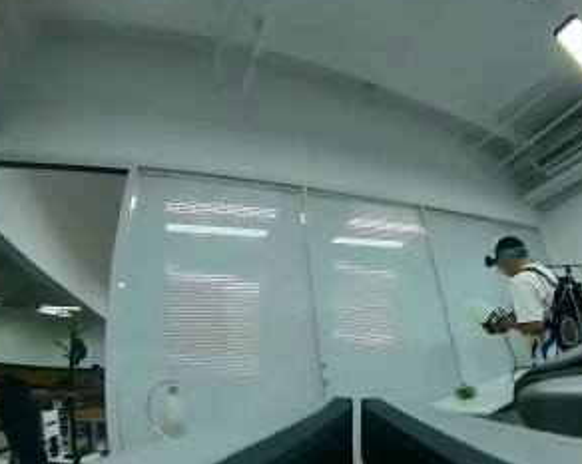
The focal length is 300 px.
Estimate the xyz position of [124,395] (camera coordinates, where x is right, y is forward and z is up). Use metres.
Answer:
(-0.854, 1.330, -0.781)

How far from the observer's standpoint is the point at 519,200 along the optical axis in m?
2.990

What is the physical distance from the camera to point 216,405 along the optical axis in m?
1.411

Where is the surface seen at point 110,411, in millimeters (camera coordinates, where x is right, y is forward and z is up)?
(-920, 1276, -845)

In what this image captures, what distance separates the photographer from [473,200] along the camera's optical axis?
2.672m

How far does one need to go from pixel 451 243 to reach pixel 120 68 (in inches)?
119.79

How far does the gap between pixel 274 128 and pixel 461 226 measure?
1.846 meters

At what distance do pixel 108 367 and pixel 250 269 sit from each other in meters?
0.919

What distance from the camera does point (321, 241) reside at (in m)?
1.991

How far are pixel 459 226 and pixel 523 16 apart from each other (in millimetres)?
1883

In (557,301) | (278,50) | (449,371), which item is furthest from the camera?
(278,50)

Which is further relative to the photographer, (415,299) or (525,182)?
(525,182)

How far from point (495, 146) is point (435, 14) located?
197.3cm

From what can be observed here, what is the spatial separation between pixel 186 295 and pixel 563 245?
155.46 inches

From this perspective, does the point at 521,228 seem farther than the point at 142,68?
Yes

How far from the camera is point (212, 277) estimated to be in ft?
5.608

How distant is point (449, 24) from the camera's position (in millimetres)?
1903

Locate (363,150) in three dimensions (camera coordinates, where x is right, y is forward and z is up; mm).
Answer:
(602, 2479, 707)

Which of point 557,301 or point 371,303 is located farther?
point 371,303

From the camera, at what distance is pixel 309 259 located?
190.9 cm

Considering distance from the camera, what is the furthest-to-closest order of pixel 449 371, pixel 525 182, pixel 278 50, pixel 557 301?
pixel 525 182, pixel 278 50, pixel 449 371, pixel 557 301

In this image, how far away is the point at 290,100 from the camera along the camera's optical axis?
97.82 inches

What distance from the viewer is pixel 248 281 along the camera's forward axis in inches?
68.95
